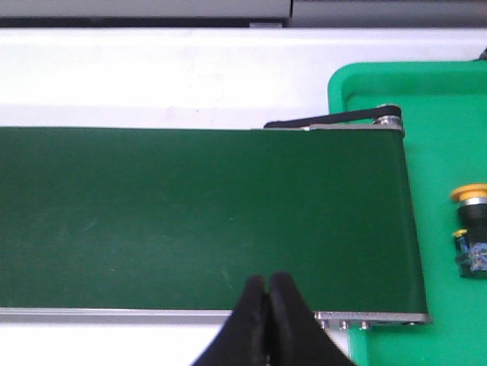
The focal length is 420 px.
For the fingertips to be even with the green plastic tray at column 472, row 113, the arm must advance 33.6 cm.
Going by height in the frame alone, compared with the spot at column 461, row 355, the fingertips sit higher.
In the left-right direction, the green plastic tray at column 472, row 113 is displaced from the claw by 20.5 cm right.
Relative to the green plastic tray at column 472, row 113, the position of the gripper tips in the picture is lower.
